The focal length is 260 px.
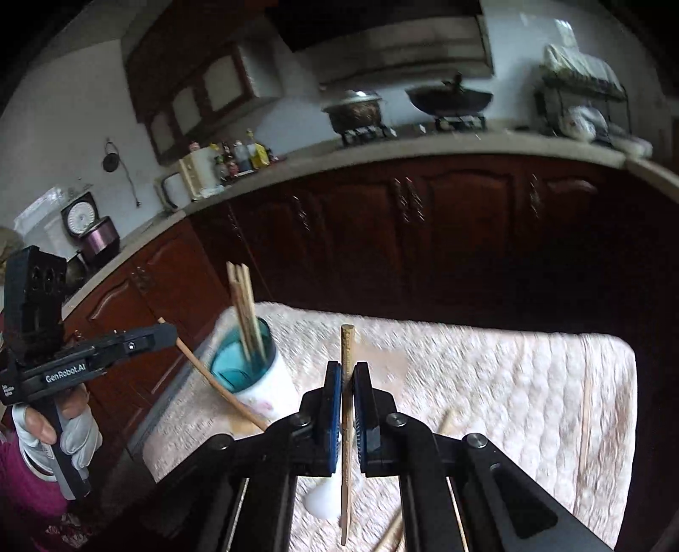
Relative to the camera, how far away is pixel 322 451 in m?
0.069

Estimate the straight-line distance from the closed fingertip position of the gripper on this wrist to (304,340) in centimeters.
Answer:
35.4

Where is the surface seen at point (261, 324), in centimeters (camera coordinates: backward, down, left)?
(-37.0, 3.7, 12.0)

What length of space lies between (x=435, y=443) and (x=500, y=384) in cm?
30.9

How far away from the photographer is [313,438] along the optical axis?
2.93 inches

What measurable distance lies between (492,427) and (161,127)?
7.118ft

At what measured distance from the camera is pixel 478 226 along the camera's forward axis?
2.436 feet

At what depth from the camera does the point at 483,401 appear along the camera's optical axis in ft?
0.991

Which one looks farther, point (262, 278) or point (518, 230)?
point (262, 278)

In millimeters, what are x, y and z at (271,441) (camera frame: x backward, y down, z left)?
(-68, 43, 21)

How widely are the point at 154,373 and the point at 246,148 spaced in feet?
4.329

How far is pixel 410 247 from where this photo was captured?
0.896m

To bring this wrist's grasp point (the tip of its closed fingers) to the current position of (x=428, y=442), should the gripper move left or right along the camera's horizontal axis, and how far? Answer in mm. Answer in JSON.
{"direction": "right", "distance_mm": 25}

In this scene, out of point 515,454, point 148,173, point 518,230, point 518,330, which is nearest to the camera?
point 515,454

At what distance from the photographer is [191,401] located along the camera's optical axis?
45.0 centimetres

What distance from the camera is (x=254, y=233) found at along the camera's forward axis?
1134mm

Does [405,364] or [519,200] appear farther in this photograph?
[519,200]

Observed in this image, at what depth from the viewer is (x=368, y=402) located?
3.60 inches

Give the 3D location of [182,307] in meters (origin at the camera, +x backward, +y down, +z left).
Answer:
(-1.262, 0.045, 0.896)

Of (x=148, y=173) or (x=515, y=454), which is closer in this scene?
(x=515, y=454)

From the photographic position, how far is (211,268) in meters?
1.425

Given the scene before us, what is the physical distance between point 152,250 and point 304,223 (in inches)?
32.53

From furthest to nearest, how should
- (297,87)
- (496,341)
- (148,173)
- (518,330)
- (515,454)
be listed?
(148,173) → (297,87) → (518,330) → (496,341) → (515,454)

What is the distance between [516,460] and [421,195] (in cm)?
75.0

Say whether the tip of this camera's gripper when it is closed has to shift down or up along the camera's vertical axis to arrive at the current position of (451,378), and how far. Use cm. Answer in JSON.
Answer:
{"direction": "down", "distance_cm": 7.7}

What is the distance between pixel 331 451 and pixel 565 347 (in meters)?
0.380

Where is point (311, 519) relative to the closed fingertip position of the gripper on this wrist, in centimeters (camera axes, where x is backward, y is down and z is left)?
(-11.2, 24.1, 4.1)
